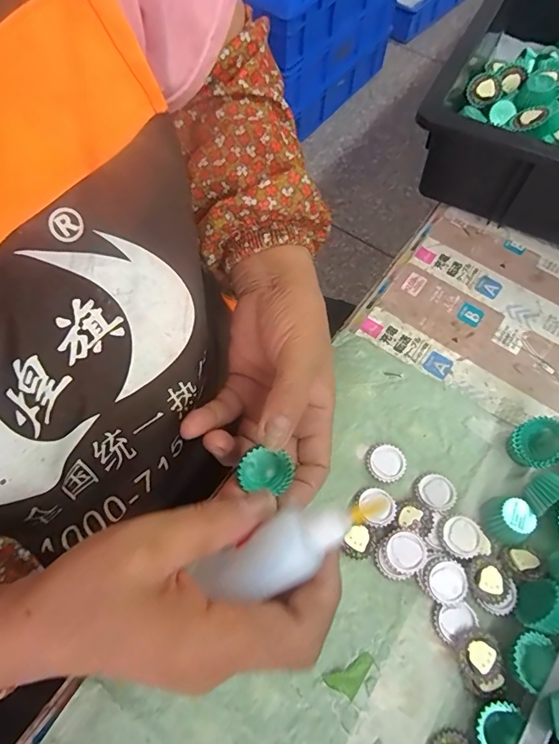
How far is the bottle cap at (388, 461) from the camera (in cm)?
32.3
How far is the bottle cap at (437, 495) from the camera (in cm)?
31.4
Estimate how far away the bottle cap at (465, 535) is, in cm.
29.8
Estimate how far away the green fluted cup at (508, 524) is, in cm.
30.1
